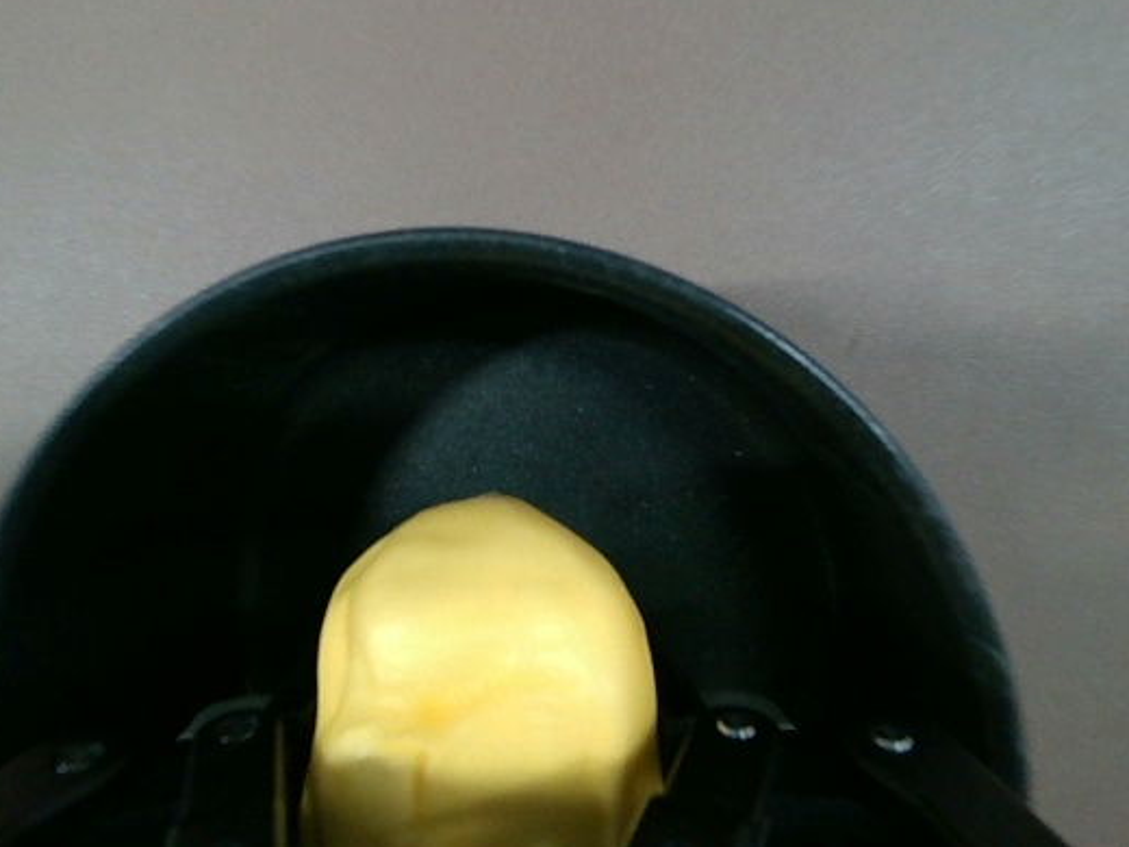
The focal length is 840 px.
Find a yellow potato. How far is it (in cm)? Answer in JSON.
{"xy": [483, 674], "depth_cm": 11.2}
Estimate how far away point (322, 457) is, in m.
0.20
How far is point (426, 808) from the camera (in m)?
0.11
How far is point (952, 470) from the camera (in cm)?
20.1
